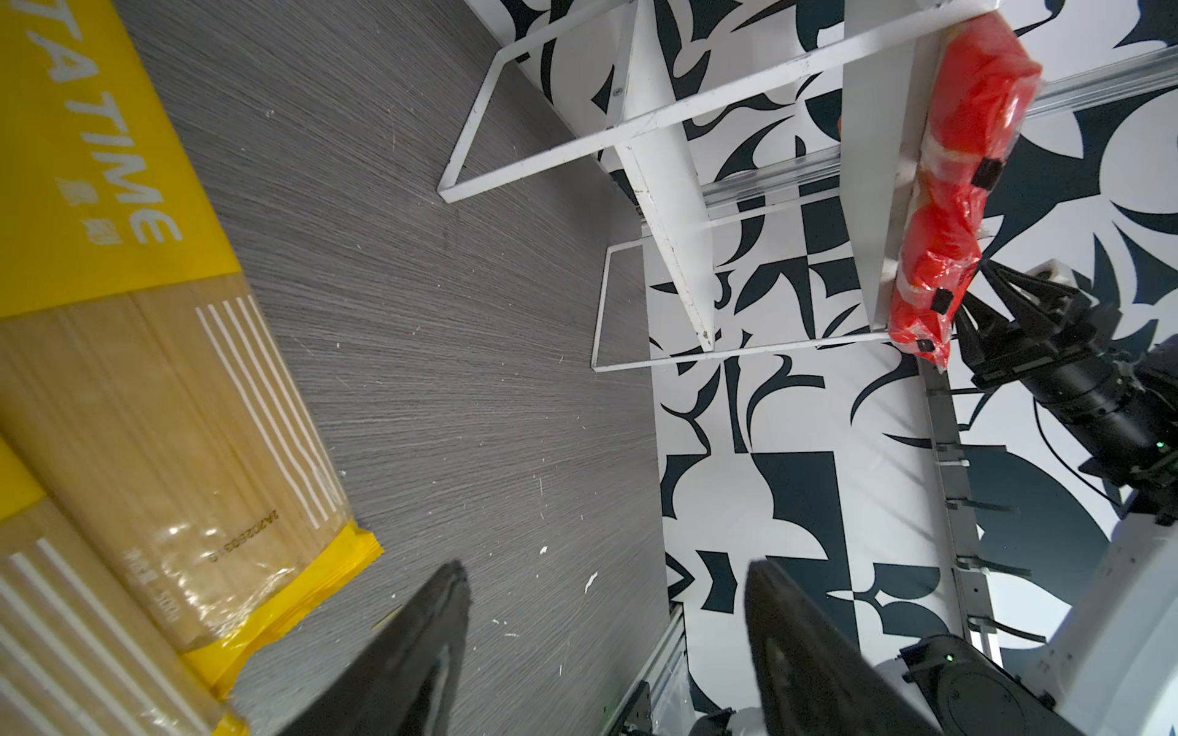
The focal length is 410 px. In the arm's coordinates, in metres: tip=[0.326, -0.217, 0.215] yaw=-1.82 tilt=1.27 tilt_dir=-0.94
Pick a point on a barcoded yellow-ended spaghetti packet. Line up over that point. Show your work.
Barcoded yellow-ended spaghetti packet: pixel (157, 422)
Going straight down, the gripper lands at: (202, 564)
Error right in the picture ≈ -0.027 m
Error up in the picture ≈ 0.048 m
Picture right, in the arm's axes = (cos(yaw), sin(yaw)) = (cos(-1.82), sin(-1.82)) = (-0.247, -0.969)
Picture up, in the arm's axes = (-sin(yaw), cos(yaw)) = (0.969, -0.247)
Move = error right × picture right + error up × picture up = -0.027 × (-0.247, -0.969) + 0.048 × (0.969, -0.247) = (0.053, 0.014) m
New position = tip + move = (0.326, -0.217) + (0.053, 0.014) = (0.379, -0.203) m
Length of the move = √(0.053² + 0.014²) = 0.055 m
Already lined up (within 0.02 m)? 0.055 ≥ 0.02, so no
